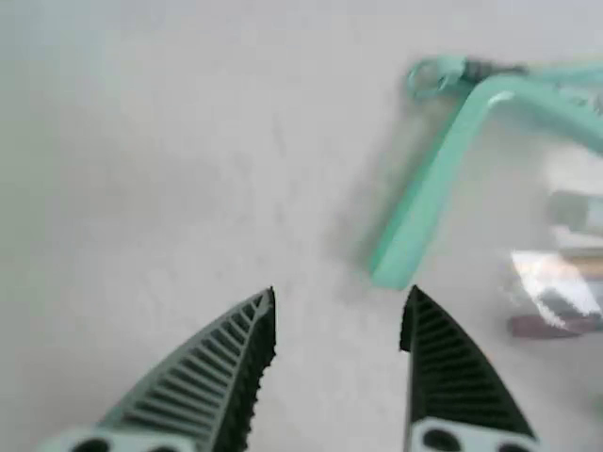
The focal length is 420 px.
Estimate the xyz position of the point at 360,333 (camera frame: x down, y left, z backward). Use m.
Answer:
(0.062, -0.034, -0.246)

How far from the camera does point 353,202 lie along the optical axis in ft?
0.790

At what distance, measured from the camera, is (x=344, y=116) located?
0.784 feet

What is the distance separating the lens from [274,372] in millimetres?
252

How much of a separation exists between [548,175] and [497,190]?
27 millimetres

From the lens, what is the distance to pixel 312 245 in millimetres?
244

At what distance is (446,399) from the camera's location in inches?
3.38

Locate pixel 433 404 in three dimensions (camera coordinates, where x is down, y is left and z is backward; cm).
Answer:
(3.5, -2.6, -8.5)

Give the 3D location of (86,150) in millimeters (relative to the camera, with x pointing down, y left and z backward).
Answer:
(-46, 127, -252)

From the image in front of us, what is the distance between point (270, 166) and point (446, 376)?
0.173 m

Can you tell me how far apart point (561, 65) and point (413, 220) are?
0.373ft

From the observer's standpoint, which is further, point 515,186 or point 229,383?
point 515,186

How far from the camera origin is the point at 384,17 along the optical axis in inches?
9.26

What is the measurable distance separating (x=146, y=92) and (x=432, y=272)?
0.637 ft

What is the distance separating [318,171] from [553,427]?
7.79 inches

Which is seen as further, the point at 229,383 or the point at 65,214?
the point at 65,214

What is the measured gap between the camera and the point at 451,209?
0.777 feet

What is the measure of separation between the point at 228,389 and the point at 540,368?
0.217 meters

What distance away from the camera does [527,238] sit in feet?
0.770

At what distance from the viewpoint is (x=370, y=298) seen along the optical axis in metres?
0.244
